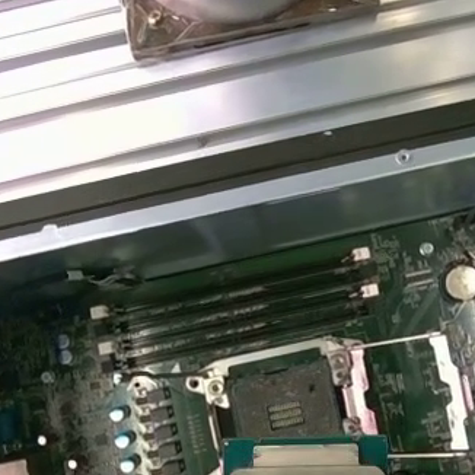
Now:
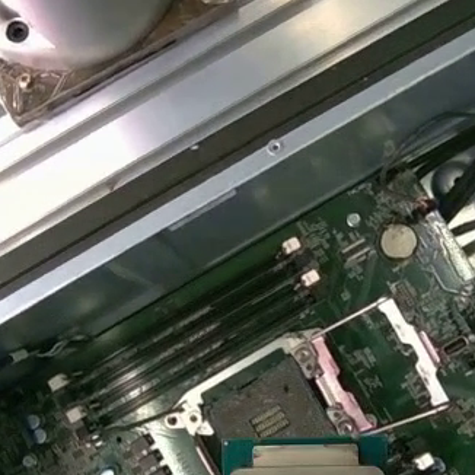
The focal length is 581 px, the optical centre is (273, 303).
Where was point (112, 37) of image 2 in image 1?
[250, 2]
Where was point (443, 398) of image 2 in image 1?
[464, 445]
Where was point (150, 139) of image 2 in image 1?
[252, 111]
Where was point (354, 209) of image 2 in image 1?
[430, 238]
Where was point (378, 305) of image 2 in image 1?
[429, 337]
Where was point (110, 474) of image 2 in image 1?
[119, 414]
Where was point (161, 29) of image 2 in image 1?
[299, 9]
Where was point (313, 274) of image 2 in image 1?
[374, 288]
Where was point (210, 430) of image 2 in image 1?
[227, 404]
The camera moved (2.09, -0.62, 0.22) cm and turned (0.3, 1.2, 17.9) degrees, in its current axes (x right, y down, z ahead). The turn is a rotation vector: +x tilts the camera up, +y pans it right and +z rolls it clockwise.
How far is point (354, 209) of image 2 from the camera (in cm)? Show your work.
Match in image 1: (430, 238)
Lens distortion: small
Without the rotation = (430, 238) rotated by (-0.3, -1.2, -17.9) degrees = (390, 198)
Disparity in x = 390 - 354 = 36 px
Pixels from centre = 390 - 273 = 117 px
Depth = (focal length · move right - pixels from centre · move ahead) / disparity = (581 · 2.09 - 117 · 0.22) / 36 = (1214.29 - 25.74) / 36 = 1188.55 / 36 = 33.0 cm
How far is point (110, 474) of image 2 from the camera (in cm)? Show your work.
Match in image 1: (119, 414)
Lens distortion: small
Without the rotation = (119, 414) rotated by (-0.3, -1.2, -17.9) degrees = (148, 462)
Disparity in x = 148 - 110 = 38 px
Pixels from centre = 148 - 273 = -125 px
Depth = (focal length · move right - pixels from centre · move ahead) / disparity = (581 · 2.09 - (-125) · 0.22) / 38 = (1214.29 - (-27.5)) / 38 = 1241.79 / 38 = 32.7 cm
